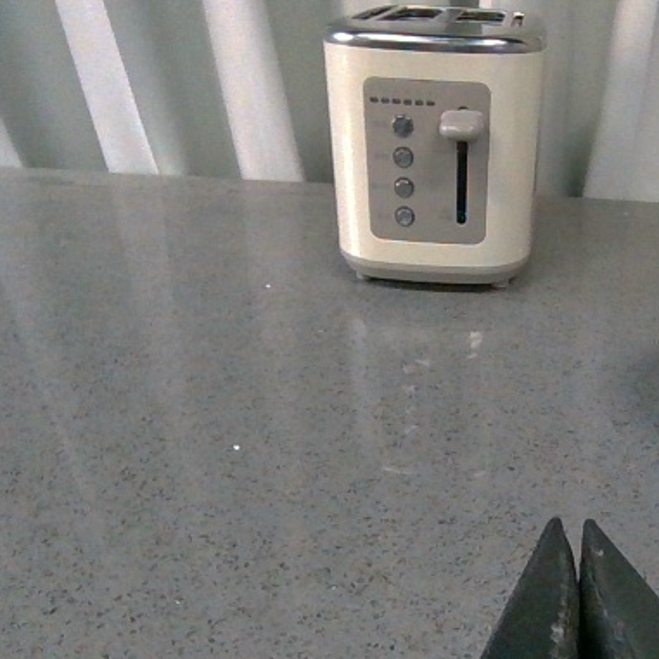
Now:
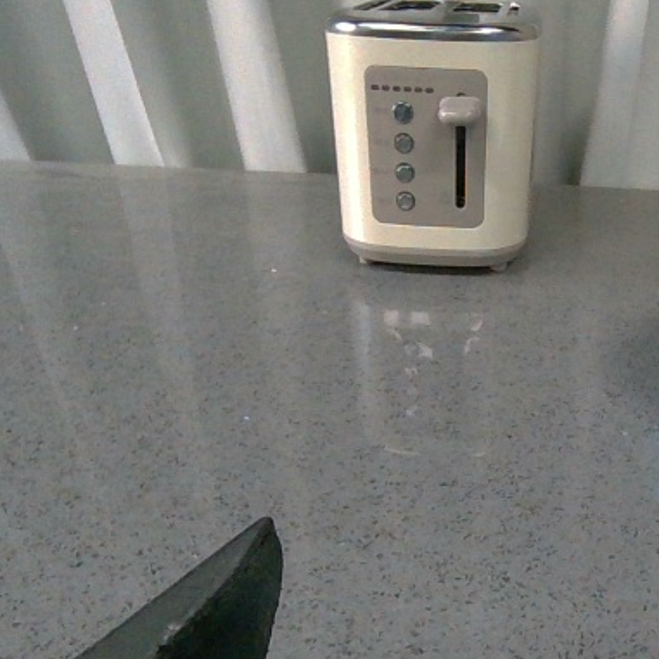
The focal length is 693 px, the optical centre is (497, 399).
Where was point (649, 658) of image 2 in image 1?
out of view
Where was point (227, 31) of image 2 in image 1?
[224, 38]
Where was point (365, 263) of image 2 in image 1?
[363, 279]
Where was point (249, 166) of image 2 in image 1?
[246, 175]
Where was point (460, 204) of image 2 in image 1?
[462, 221]
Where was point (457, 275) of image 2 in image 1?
[457, 293]
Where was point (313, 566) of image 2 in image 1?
[303, 614]
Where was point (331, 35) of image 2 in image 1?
[329, 45]
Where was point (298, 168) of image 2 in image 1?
[295, 177]
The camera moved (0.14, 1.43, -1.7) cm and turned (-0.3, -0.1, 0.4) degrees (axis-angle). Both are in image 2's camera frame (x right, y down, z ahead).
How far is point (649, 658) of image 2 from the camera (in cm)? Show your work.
In image 1: out of view, so can't triangulate
Estimated depth ≈ 26.0 cm
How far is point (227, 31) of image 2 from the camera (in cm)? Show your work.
In image 1: (224, 38)
Lens distortion: small
Corrected for the turn = (224, 38) rotated by (0.3, 0.1, -0.4) degrees = (222, 36)
Shift in x = 222 - 227 = -5 px, too small to triangulate
Estimated depth ≈ 71.6 cm
